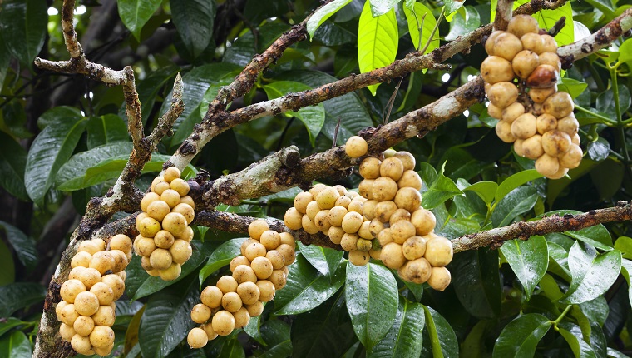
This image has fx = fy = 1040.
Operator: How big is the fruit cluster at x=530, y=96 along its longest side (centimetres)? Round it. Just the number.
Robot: 18
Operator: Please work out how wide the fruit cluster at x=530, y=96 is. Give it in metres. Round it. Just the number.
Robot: 0.09
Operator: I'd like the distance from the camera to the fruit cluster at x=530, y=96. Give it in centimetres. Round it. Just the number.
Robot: 115
